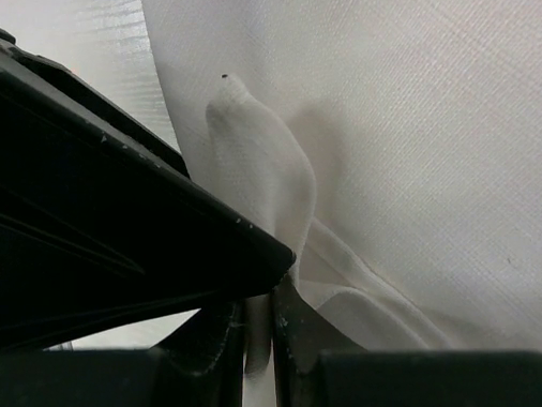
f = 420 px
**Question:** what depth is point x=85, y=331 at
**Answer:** Estimated at 91 mm.

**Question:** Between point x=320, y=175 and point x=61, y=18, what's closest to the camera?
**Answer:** Point x=320, y=175, it seems.

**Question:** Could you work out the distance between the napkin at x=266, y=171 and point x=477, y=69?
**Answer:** Roughly 68 mm.

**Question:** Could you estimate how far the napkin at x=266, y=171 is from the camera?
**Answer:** About 140 mm from the camera.

